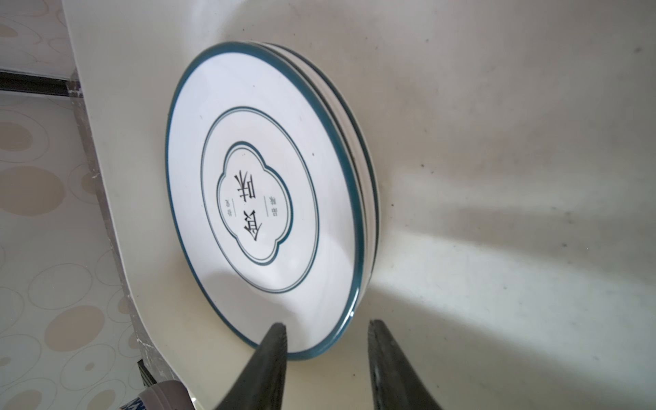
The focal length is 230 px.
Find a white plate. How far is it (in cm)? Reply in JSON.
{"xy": [276, 265], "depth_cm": 15.0}
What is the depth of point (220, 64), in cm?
12.4
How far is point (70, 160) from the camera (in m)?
0.57
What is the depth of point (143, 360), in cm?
65.6
